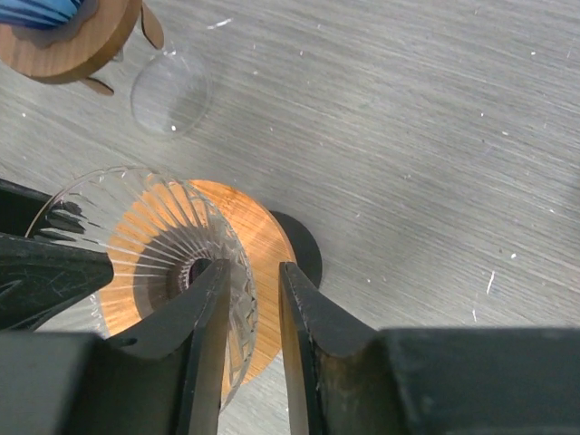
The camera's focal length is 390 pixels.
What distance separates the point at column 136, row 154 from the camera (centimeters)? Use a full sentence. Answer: Relative to the camera, the point at column 136, row 154 sits at a depth of 35.4 centimetres.
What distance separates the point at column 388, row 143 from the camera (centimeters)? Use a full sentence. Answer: Relative to the camera, the point at column 388, row 143 sits at a depth of 31.8 centimetres.
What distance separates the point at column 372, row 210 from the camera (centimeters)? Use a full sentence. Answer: Relative to the camera, the point at column 372, row 210 sits at a depth of 31.4 centimetres.
